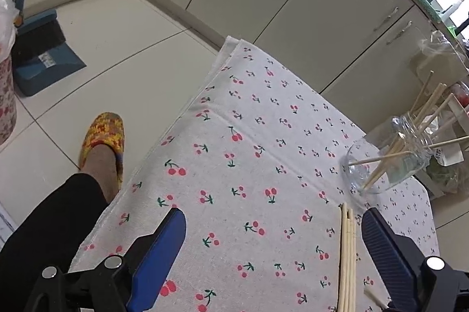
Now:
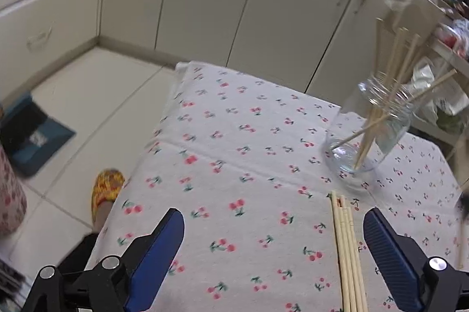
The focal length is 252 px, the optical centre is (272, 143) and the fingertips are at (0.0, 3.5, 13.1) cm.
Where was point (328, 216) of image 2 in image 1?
[337, 224]
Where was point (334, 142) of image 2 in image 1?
[352, 160]
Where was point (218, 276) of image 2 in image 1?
[248, 256]
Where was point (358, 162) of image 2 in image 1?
[368, 184]
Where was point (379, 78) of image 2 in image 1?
[412, 118]
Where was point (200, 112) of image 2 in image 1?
[247, 93]
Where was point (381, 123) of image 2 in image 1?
[398, 156]
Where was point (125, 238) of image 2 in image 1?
[165, 200]
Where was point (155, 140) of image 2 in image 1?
[204, 106]
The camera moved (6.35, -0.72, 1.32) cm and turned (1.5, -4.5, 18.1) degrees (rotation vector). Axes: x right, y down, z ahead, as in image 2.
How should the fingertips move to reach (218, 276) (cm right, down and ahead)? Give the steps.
Same point in image 1: (248, 256)
Lens distortion: too large to triangulate
Depth ≈ 16.4 cm
Right of the camera ≈ -4.0 cm
Down from the camera ≈ 9.8 cm
Offset = (right, down, depth) - fingertips = (-4.0, 9.8, 16.4) - (0.0, 3.5, 13.1) = (-4.0, 6.3, 3.3) cm
Would closing now pinch that exact spot? no
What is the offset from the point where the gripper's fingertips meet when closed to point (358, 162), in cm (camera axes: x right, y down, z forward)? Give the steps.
Same point in image 1: (368, 184)
Lens distortion: too large to triangulate
Depth ≈ 29.7 cm
Right of the camera ≈ 10.6 cm
Down from the camera ≈ 2.2 cm
Offset = (right, down, depth) - fingertips = (10.6, 2.2, 29.7) - (0.0, 3.5, 13.1) = (10.6, -1.3, 16.6) cm
Would closing now pinch that exact spot? no
